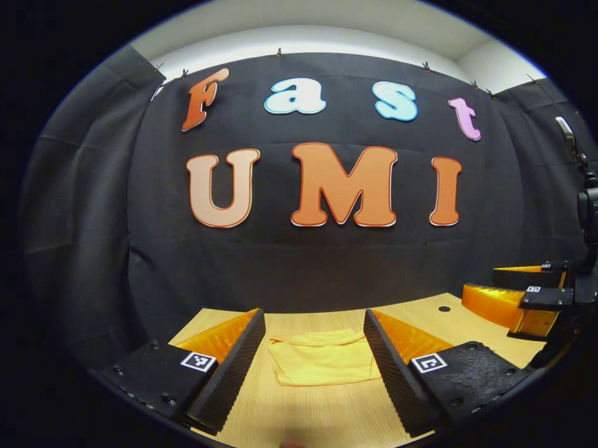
The range from the camera to the surface at <172, 266> is 0.69m.
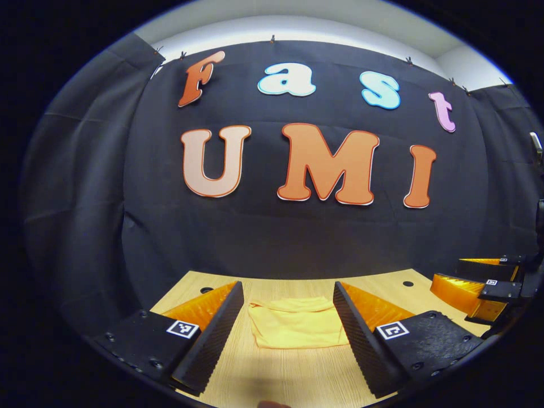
The range from the camera to the orange shirt seen at <294, 330> is 0.41m.
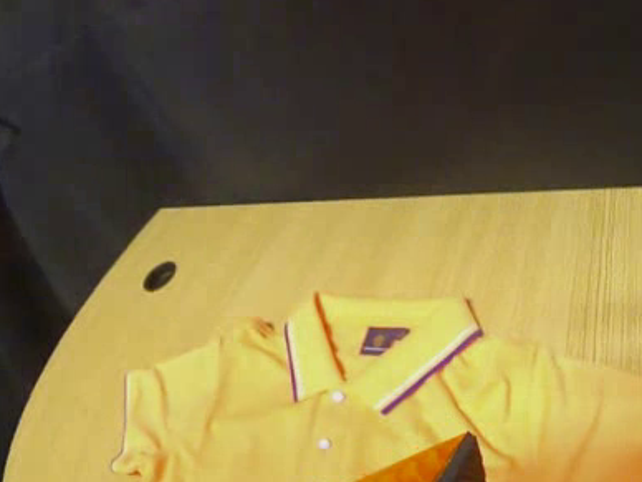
The range from the camera to the orange shirt seen at <404, 429> is 0.34m.
